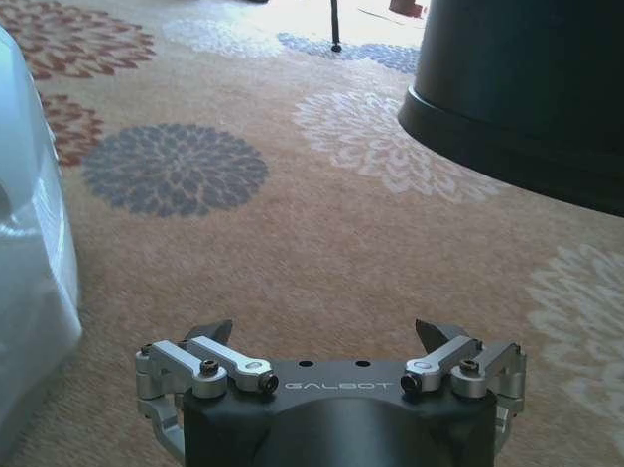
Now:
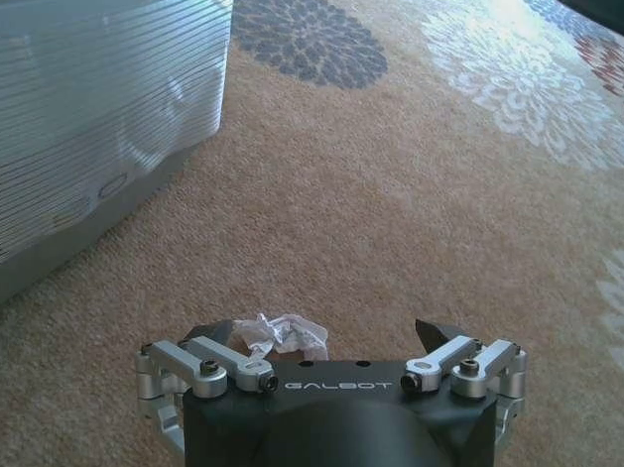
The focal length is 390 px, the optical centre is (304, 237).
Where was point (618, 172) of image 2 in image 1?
[508, 191]
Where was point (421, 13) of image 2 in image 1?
[289, 104]
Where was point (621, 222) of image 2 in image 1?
[528, 241]
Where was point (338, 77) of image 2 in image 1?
[221, 199]
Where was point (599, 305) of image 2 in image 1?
[538, 341]
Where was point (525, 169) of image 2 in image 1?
[426, 223]
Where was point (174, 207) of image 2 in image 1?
[58, 431]
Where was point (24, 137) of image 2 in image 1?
out of view
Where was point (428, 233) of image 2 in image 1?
[350, 337]
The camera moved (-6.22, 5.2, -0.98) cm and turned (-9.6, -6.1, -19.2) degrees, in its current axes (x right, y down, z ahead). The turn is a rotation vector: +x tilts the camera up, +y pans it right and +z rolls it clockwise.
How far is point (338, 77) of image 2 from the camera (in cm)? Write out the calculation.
Same point in image 1: (221, 199)
Lens distortion: small
Without the rotation = (221, 199) rotated by (9.6, 6.1, 19.2) degrees = (289, 114)
Shift in x = 289 - 338 = -49 px
Pixels from centre = 289 - 304 = -15 px
Depth = (focal length * move right - pixels from centre * move ahead) / shift = (390 * (-6.22) - (-15) * (-0.98)) / (-49) = (-2425.8 - 14.7) / (-49) = -2440.5 / (-49) = 49.8 cm
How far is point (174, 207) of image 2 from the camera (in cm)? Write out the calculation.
Same point in image 1: (58, 431)
Lens distortion: small
Without the rotation = (58, 431) rotated by (9.6, 6.1, 19.2) degrees = (88, 274)
Shift in x = 88 - 174 = -86 px
Pixels from centre = 88 - 304 = -216 px
Depth = (focal length * move right - pixels from centre * move ahead) / shift = (390 * (-6.22) - (-216) * (-0.98)) / (-86) = (-2425.8 - 211.68) / (-86) = -2637.48 / (-86) = 30.7 cm
